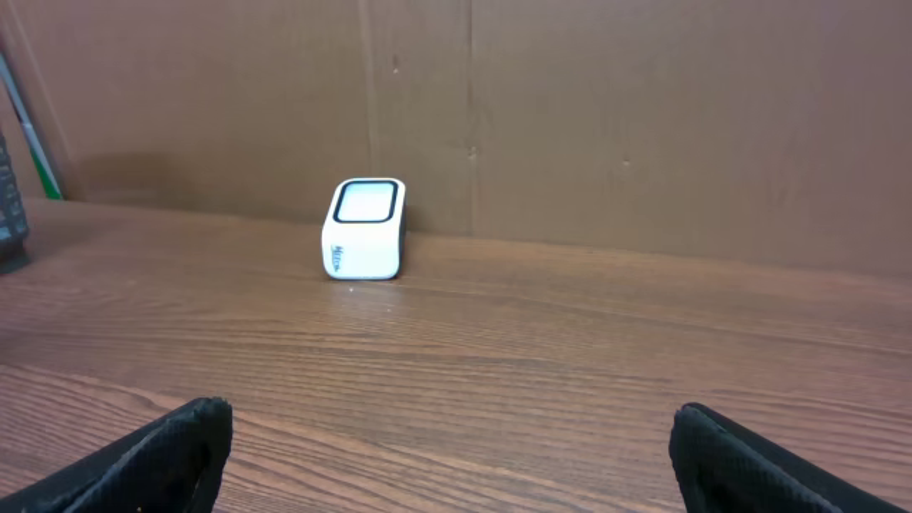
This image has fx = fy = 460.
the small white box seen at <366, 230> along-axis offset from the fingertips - 42 centimetres
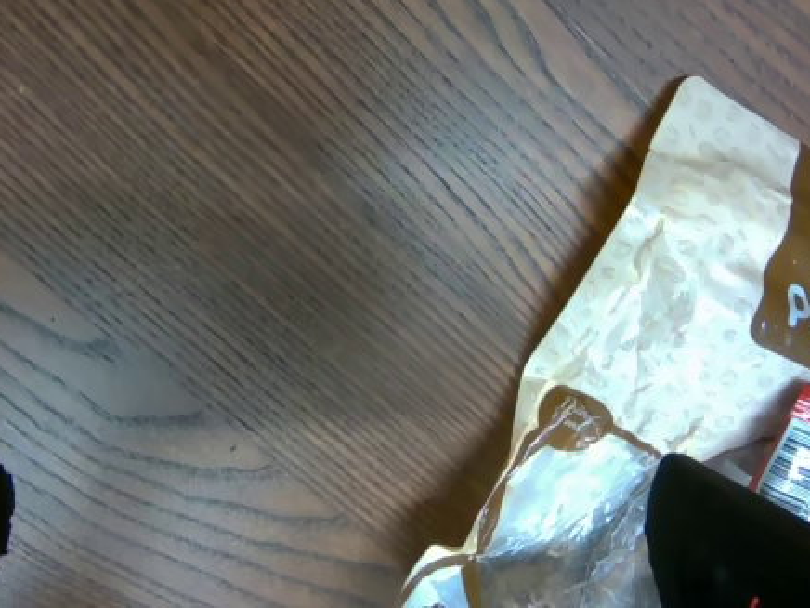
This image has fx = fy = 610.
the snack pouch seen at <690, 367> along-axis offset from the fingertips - 8 centimetres
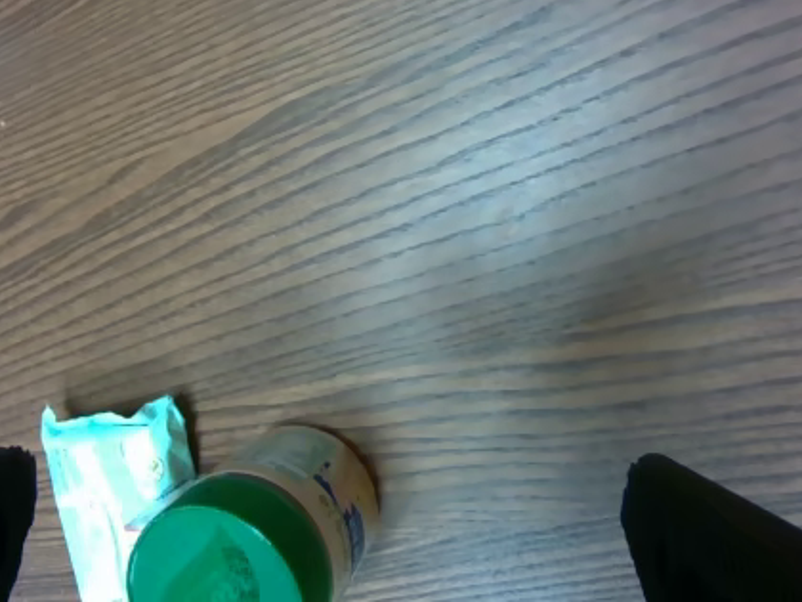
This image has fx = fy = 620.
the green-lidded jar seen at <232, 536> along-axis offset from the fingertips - 7 centimetres
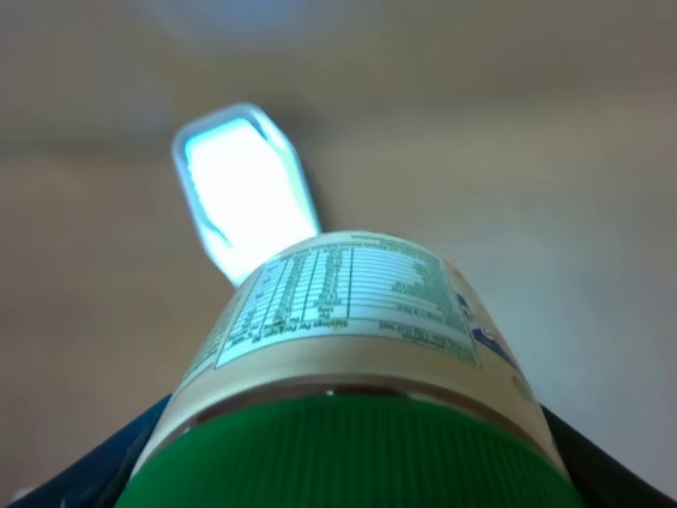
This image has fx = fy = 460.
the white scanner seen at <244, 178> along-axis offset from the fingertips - 30 centimetres
